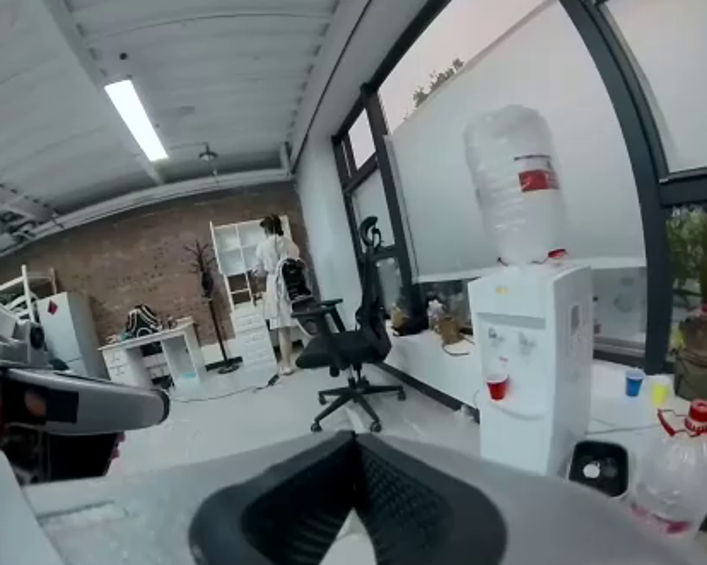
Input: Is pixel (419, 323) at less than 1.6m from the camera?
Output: no
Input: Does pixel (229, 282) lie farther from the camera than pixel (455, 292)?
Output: yes
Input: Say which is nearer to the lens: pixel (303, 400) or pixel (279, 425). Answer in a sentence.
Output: Of pixel (303, 400) and pixel (279, 425), nearest the camera position is pixel (279, 425).
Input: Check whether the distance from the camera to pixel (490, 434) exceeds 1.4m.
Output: no
